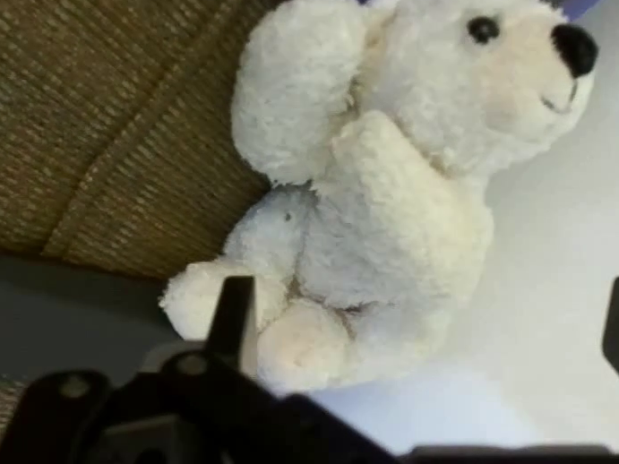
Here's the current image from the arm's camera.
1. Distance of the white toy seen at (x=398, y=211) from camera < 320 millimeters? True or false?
true
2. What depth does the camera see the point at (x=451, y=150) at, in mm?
about 198 millimeters
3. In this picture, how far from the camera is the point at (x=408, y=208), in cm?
about 20.0 centimeters
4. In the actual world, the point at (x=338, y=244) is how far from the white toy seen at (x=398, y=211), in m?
about 0.030 meters
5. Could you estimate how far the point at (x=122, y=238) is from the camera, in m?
about 0.238 meters
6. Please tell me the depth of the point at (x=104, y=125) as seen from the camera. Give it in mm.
about 212 millimeters
